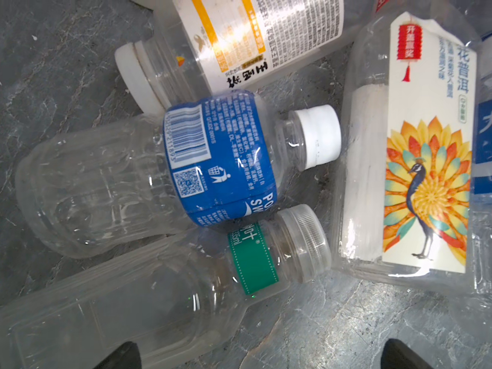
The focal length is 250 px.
If the camera were pointing due north, would the blue-labelled bottle at (138, 177) be west or east of the sunflower-label bottle at (409, 104)? west
If you listed the objects in the order a Hebrew reader scans a line, which comes first, the sunflower-label bottle at (409, 104) or the blue-labelled bottle at (138, 177)? the sunflower-label bottle
